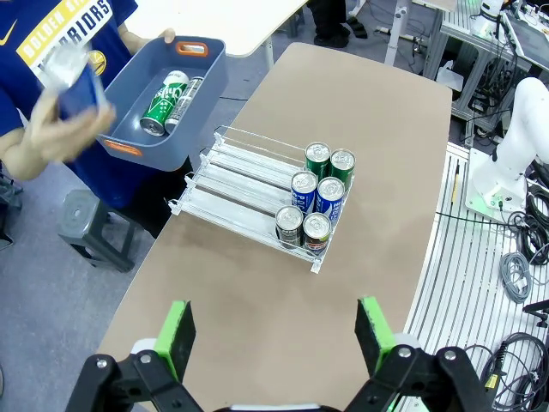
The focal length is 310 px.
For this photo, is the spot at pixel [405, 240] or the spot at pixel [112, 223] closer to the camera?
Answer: the spot at pixel [405, 240]
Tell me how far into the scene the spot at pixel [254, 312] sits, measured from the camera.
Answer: approximately 61.9 cm
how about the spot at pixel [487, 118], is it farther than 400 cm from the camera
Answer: no
